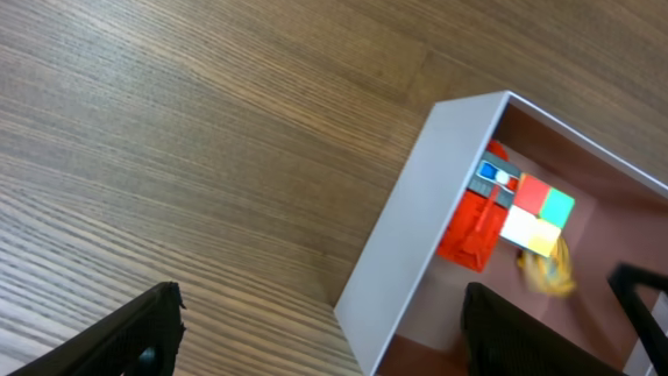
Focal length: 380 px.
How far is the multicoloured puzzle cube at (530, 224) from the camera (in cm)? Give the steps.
Physical size ≈ 4.8 cm
Endpoints: (521, 246), (549, 186)
Size in pixels = √((549 − 521)² + (246 − 186)²) = 66 px
Distance = focal length × physical size ÷ size in pixels = 380 × 4.8 ÷ 66 = 27.6 cm
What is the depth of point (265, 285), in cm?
29.4
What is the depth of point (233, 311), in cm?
29.1
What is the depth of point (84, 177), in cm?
26.4
